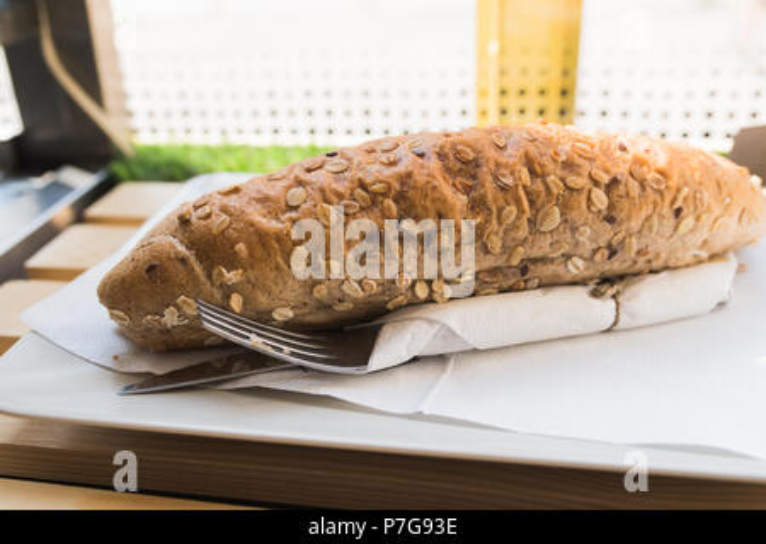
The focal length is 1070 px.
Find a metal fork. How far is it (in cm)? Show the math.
Location: (297, 344)
Endpoints: (203, 323), (370, 354)
Size in pixels = √((370 - 203)² + (354 - 323)²) = 170 px
True size ≈ 7.0 cm
Depth = focal length × true size / size in pixels = 1070 × 7.0 / 170 = 44.1 cm
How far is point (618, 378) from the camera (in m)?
0.45
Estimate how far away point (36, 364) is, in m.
0.46
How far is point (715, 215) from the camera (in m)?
0.48
